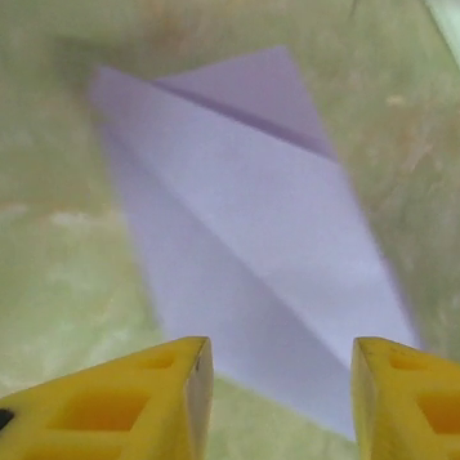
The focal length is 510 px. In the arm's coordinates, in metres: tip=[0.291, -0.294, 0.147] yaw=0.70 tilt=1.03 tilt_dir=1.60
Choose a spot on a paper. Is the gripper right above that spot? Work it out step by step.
Paper: pixel (297, 253)
Where the gripper would land: (29, 306)
Gap right in the picture: about 0.073 m
Gap up in the picture: about 0.022 m
Picture right, in the arm's axes = (cos(yaw), sin(yaw)) = (cos(0.70), sin(0.70)) = (0.765, 0.644)
Picture up, in the arm's axes = (-sin(yaw), cos(yaw)) = (-0.644, 0.765)
Move = gap right * picture right + gap up * picture up = 0.073 * (0.765, 0.644) + 0.022 * (-0.644, 0.765) = (0.042, 0.064) m
Goal = tip + move = (0.291, -0.294) + (0.042, 0.064) = (0.333, -0.230) m
Distance to move = sqrt(0.042^2 + 0.064^2) = 0.077 m
Lined up (within 0.02 m)? 0.077 >= 0.02, so no
